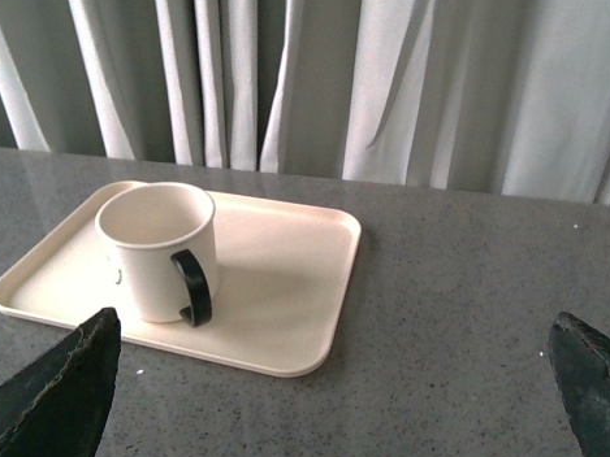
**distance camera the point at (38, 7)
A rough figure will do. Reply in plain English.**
Maybe 24 inches.

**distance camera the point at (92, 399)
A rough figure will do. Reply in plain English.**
Maybe 3 inches.

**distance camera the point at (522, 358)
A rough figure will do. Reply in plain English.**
Maybe 16 inches.

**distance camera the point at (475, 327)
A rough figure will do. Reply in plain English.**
Maybe 17 inches.

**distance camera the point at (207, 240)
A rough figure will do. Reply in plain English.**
Maybe 16 inches.

